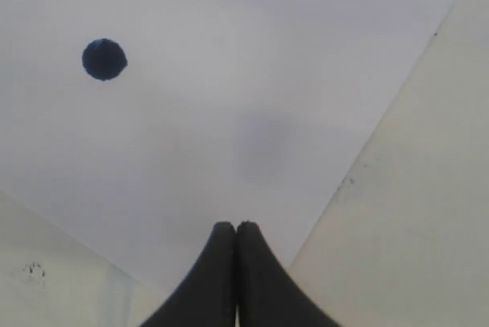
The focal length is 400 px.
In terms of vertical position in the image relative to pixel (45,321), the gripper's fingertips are further up.
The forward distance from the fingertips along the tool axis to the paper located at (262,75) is 5.2 centimeters.
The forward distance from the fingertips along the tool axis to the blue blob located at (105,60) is 5.1 centimeters.
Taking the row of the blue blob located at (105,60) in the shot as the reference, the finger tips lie below it.
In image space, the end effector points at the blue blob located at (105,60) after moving up.
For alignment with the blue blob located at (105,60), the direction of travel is left.
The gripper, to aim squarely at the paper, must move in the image up.
